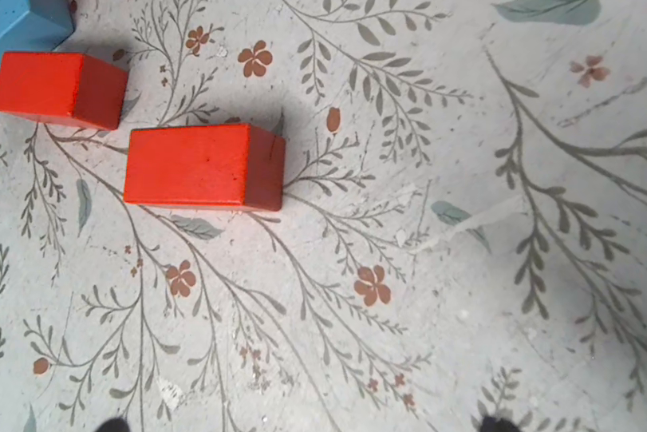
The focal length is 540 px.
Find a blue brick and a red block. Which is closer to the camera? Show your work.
Blue brick: at (23, 20), depth ≈ 27.5 cm
Red block: at (203, 166), depth ≈ 20.5 cm
Depths: 20.5 < 27.5
Answer: red block
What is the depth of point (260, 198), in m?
0.21
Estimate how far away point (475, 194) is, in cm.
18.8
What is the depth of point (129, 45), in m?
0.28
